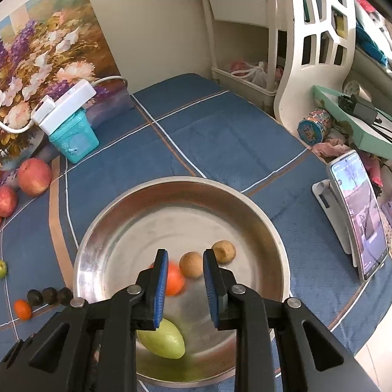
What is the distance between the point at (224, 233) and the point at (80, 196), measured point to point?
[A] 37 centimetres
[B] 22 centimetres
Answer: [B] 22 centimetres
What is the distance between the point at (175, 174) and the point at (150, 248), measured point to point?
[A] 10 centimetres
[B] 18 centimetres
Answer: [A] 10 centimetres
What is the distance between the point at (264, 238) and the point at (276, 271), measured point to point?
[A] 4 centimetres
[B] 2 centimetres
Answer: [A] 4 centimetres
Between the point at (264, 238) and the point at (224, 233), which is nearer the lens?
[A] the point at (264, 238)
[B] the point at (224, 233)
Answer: [A] the point at (264, 238)
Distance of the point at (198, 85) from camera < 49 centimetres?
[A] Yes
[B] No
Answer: [A] Yes
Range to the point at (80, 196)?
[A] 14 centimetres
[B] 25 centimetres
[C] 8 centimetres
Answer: [B] 25 centimetres
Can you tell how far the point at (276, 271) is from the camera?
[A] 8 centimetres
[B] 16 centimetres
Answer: [B] 16 centimetres
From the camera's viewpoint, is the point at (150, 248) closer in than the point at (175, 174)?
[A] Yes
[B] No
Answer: [A] Yes
